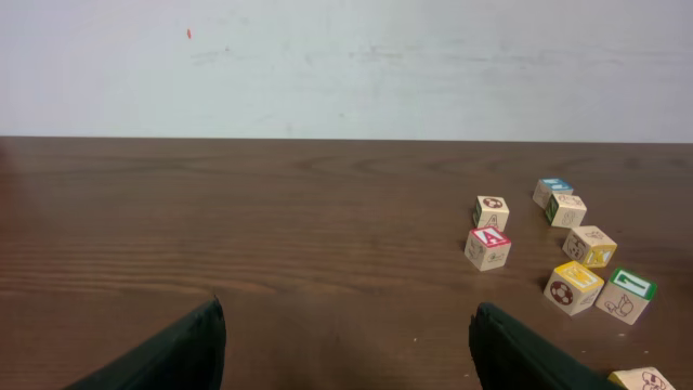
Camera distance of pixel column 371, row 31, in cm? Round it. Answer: Around 51 cm
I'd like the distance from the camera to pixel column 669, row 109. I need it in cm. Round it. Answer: Around 59 cm
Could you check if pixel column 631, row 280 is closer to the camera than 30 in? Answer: Yes
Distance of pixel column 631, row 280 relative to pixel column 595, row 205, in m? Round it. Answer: Around 0.19 m
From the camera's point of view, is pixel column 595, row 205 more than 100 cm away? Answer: No
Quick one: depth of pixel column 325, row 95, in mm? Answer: Around 560 mm
